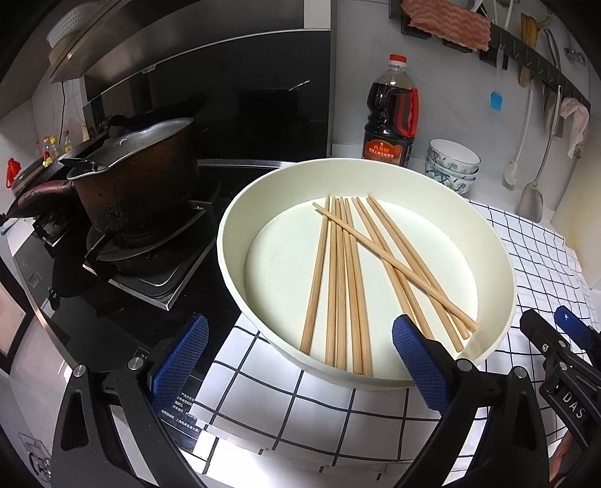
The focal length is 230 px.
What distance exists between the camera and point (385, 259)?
0.23m

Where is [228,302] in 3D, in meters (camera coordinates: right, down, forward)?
(-0.074, 0.053, 0.224)

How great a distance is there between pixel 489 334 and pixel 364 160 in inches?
10.39

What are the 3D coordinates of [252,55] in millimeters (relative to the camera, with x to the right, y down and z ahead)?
(-93, -378, 318)

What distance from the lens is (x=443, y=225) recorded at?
272 millimetres

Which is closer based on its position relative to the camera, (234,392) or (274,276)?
(234,392)

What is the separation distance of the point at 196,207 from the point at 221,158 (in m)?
0.30

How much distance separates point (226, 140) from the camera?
1.528 feet

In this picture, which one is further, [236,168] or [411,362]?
[236,168]

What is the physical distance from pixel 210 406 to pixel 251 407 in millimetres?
29

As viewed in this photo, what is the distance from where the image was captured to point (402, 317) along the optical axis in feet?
0.35

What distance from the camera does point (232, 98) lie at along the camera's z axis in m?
0.39

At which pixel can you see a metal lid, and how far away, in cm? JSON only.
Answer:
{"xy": [139, 141], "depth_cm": 28.1}

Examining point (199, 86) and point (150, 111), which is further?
point (150, 111)

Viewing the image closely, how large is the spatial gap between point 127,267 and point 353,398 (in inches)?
11.85

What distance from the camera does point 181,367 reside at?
74 mm

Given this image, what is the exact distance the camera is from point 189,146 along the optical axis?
0.809ft

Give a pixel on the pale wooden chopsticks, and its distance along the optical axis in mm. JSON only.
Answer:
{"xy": [351, 283], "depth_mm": 210}

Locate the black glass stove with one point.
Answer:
[112,330]

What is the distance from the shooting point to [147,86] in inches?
15.11

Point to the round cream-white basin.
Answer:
(499,270)
